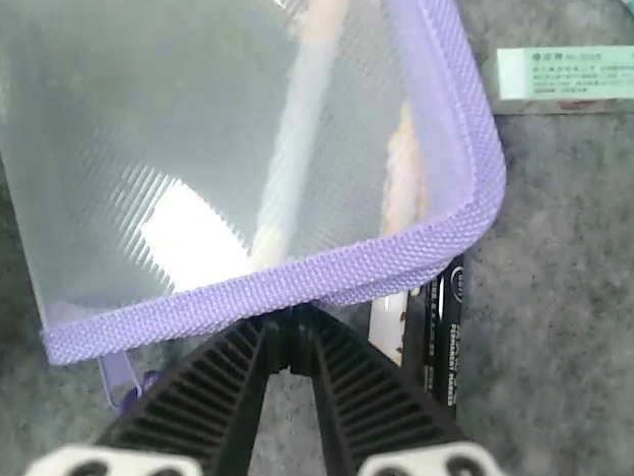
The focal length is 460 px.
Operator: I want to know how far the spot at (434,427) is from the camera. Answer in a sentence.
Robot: In camera coordinates, the spot at (434,427) has a depth of 8 cm.
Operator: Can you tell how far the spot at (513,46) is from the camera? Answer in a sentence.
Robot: Measured from the camera, the spot at (513,46) is 15 cm away.
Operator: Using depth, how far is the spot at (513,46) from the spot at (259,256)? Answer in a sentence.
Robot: In the real scene, the spot at (513,46) and the spot at (259,256) are separated by 11 cm, point to point.
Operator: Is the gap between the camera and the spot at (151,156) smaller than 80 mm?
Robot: nope
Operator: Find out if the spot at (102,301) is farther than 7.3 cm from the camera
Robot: yep
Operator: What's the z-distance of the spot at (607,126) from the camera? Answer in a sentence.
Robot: Measured from the camera, the spot at (607,126) is 15 cm away.
